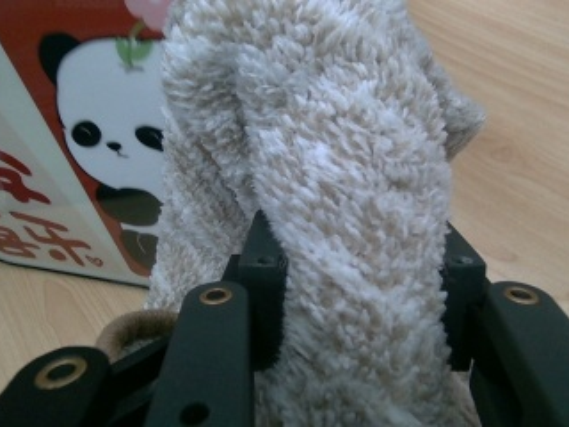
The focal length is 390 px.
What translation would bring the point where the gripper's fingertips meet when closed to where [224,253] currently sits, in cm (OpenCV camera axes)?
(-3.6, 0.4, 1.2)

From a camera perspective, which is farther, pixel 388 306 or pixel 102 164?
pixel 102 164

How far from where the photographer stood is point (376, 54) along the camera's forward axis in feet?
0.26

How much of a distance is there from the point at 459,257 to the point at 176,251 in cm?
9.1

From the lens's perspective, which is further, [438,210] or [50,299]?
[50,299]

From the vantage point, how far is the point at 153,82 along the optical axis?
14.3 cm

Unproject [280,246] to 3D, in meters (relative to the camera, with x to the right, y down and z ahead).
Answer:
(-0.001, 0.007, 0.083)

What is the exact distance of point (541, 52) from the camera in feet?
0.89

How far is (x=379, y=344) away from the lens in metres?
0.07

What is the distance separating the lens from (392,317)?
2.86 inches

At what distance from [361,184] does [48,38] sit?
0.13 meters

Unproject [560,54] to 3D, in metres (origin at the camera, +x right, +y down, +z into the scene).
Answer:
(0.203, -0.117, 0.267)

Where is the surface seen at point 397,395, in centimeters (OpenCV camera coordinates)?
(2.2, 3.5, 7.3)

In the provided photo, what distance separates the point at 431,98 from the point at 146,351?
0.248 feet

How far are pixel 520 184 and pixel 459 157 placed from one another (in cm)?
4.1

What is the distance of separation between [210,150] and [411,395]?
7.4 cm

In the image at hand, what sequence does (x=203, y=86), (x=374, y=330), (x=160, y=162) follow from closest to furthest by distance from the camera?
(x=374, y=330), (x=203, y=86), (x=160, y=162)

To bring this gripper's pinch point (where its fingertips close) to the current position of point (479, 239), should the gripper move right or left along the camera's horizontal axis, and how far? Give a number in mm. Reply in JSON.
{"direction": "right", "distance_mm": 100}

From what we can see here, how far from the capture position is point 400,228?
75 mm

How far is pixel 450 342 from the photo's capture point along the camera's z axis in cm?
7.9

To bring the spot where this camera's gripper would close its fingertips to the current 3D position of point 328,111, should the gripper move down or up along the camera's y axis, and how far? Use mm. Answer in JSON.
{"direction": "up", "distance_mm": 30}

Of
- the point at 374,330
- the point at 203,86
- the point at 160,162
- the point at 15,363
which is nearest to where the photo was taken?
the point at 374,330

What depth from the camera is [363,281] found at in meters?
0.07

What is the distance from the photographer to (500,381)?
64 mm

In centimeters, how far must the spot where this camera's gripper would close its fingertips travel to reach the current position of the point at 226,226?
3.6

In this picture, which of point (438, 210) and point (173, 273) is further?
point (173, 273)
